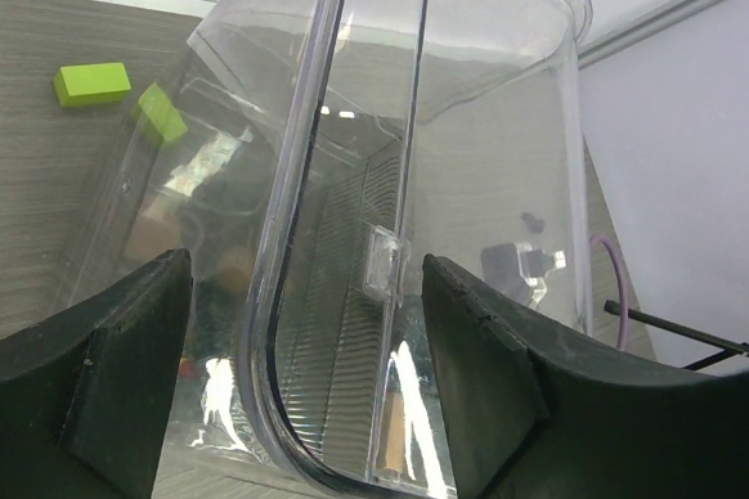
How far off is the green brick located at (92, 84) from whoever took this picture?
Roughly 43.2 centimetres from the viewpoint.

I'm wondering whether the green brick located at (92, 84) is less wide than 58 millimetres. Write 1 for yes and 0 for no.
1

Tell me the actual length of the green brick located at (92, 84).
Estimated 5.5 centimetres.

